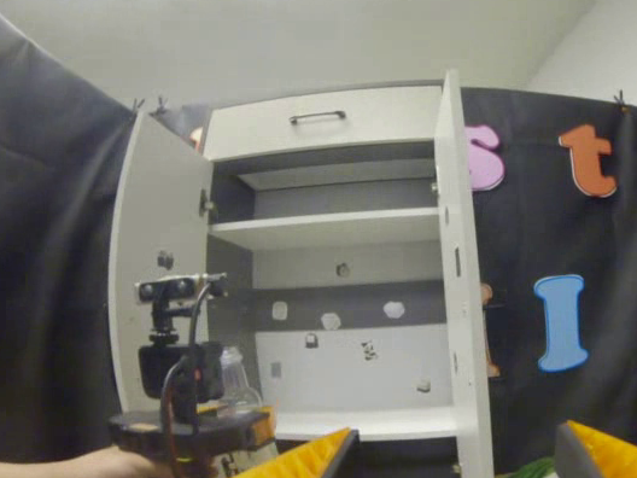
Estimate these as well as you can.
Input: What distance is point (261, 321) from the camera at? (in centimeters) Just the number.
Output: 99.8
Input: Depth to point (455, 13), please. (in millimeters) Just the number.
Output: 2014
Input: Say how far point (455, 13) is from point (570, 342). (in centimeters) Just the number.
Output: 231.8
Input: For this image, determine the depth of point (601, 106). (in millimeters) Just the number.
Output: 1025
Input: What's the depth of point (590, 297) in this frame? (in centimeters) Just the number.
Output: 88.3
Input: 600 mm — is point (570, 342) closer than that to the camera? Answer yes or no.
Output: no
